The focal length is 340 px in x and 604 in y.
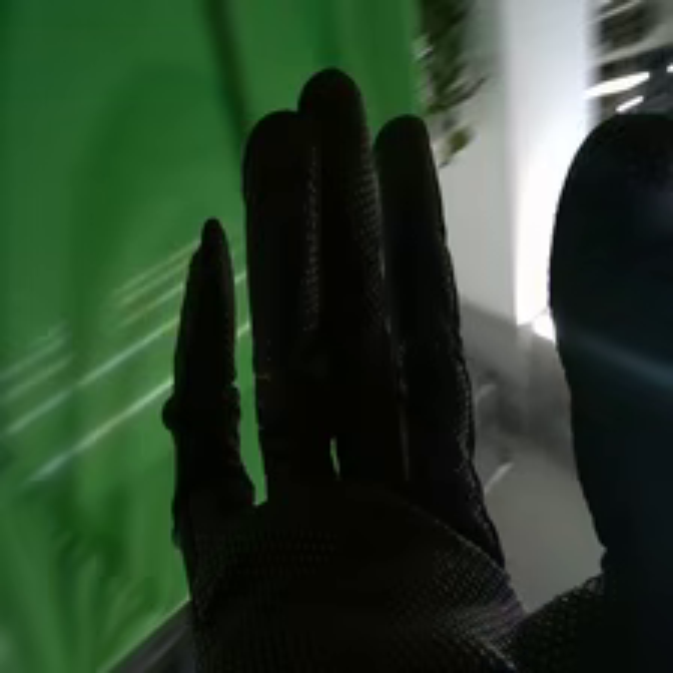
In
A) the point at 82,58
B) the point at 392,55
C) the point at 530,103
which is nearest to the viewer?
the point at 82,58

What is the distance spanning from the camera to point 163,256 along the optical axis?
109.7 centimetres

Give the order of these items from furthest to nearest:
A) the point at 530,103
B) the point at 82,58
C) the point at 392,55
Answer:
the point at 530,103
the point at 392,55
the point at 82,58

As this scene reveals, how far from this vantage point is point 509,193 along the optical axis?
247.4cm

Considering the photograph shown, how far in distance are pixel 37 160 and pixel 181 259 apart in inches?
15.39

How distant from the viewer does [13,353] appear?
965 millimetres

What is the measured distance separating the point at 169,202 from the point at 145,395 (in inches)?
14.46

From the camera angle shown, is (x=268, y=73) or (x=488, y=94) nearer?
(x=268, y=73)

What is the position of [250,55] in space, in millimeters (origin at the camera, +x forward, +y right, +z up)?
(1139, -300, 528)

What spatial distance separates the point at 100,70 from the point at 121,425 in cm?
61.0

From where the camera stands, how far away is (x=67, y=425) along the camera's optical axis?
3.410 feet

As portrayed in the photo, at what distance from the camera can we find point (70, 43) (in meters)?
0.93

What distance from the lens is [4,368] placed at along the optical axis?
37.82 inches

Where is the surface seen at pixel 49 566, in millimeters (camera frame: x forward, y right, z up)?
(1062, -916, -412)

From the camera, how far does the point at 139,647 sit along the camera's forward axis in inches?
47.78

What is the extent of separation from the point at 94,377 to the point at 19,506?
0.29 m

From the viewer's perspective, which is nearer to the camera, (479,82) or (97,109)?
(97,109)

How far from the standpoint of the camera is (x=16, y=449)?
993 millimetres

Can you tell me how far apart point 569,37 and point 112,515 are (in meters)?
3.00

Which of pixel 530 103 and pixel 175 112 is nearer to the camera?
pixel 175 112

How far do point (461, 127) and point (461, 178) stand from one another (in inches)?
9.63

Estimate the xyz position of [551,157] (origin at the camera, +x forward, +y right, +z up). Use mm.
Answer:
(2375, 1491, 700)

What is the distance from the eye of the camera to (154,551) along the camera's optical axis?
1.19m
